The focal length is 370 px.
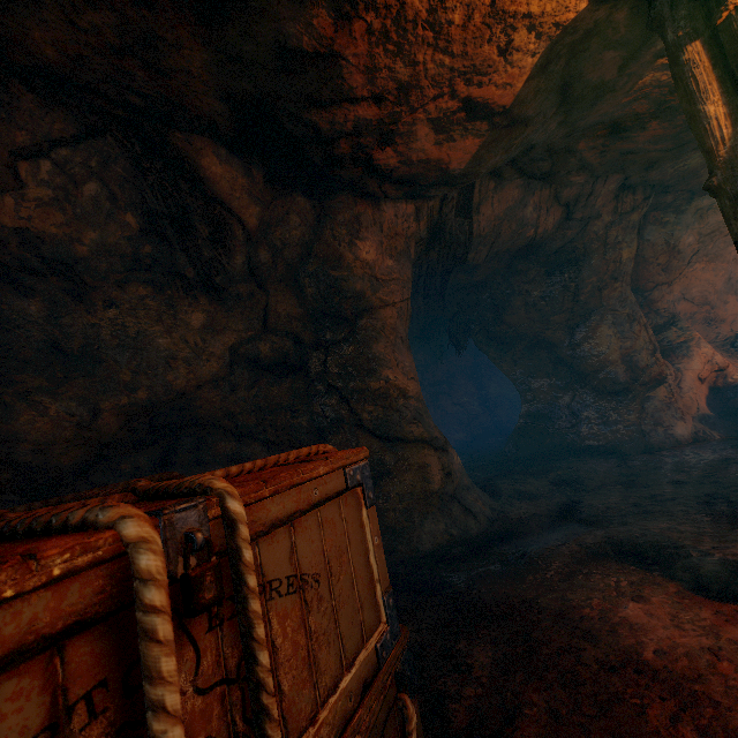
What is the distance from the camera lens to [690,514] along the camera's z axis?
4.48 metres

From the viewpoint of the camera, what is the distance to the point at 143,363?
4348 mm

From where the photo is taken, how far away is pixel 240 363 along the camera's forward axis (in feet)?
17.1

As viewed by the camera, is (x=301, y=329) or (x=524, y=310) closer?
(x=301, y=329)

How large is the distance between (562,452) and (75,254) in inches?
395

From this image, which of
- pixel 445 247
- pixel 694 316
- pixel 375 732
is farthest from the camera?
pixel 694 316

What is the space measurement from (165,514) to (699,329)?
1375 centimetres

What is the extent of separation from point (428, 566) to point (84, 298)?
5.06 metres

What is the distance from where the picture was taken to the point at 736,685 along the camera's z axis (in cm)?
207

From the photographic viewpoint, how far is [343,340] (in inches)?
221

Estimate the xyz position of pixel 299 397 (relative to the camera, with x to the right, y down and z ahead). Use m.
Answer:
(-1.08, 0.44, 5.72)

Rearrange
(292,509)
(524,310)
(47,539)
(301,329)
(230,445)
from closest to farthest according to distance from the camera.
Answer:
(47,539) < (292,509) < (230,445) < (301,329) < (524,310)

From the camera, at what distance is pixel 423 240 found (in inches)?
246

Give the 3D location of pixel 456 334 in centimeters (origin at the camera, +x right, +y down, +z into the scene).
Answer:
(273, -107, 1157)

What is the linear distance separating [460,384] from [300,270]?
1239 cm

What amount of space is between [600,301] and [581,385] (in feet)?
6.92

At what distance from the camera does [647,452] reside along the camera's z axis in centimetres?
741

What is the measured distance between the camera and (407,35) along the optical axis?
2922 millimetres

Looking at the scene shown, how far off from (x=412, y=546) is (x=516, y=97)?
524 cm

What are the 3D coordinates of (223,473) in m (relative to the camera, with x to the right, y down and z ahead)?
(-0.56, 0.40, 1.42)

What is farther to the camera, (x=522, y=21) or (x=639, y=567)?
(x=639, y=567)

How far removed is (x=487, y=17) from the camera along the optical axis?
2873mm

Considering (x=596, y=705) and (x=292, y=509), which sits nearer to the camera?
(x=292, y=509)
